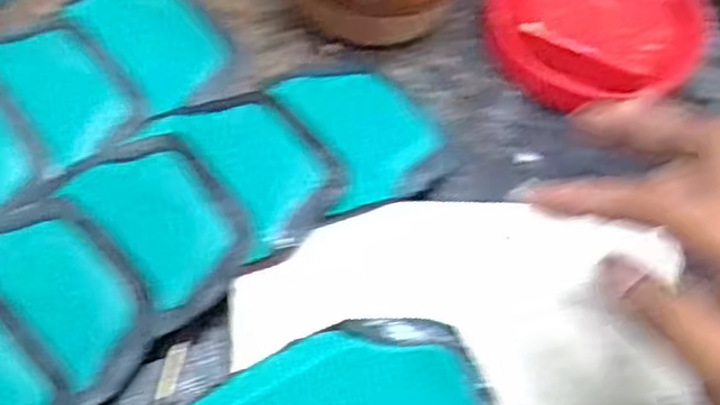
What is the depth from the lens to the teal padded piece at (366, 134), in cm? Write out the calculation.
Edges: (334, 72), (399, 200)
Real size parallel to the image plane ≈ 7.6 cm
Size in pixels = sqrt((399 - 334)^2 + (200 - 72)^2) = 144 px
Focal length ≈ 770 px
Depth = focal length * real size / size in pixels = 770 * 7.6 / 144 = 40.6 cm
